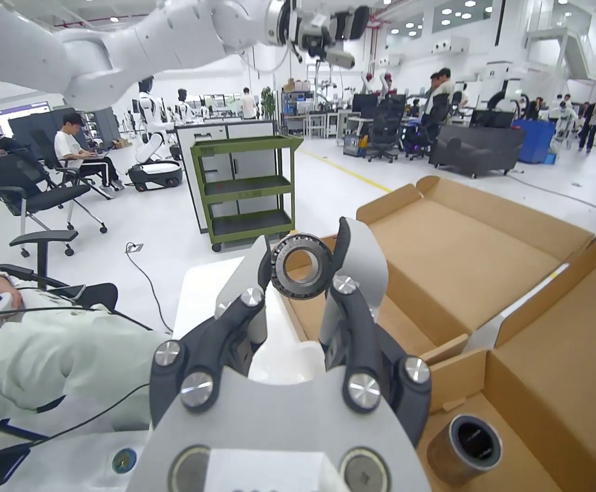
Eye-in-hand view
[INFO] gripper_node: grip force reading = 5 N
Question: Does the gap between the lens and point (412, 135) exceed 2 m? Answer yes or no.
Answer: yes

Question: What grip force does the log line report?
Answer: The log line reports a grip force of 5 N.

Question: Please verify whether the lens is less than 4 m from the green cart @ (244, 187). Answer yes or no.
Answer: yes

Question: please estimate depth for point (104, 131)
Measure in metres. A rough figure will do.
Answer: 4.1

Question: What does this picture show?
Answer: A robot gripper holds a metal ring-shaped part near open cardboard boxes in a bright, busy workshop with people and other robots in the background.

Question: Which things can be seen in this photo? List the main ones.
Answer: Gripper, metal ring, cardboard boxes, metal cylinder, green cart, chairs, sofa, robots, people

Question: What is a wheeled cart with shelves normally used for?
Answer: It is used for holding items and moving them from place to place.

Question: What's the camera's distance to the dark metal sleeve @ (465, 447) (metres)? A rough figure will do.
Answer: 0.2

